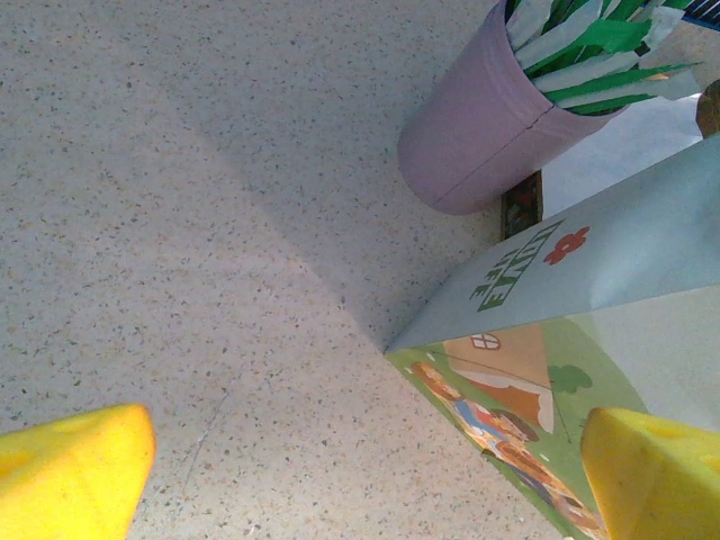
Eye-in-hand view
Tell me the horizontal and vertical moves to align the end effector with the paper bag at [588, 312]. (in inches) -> 2.7 to the right, 0.0 up
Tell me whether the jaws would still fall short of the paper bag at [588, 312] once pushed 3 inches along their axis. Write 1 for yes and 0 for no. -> 0
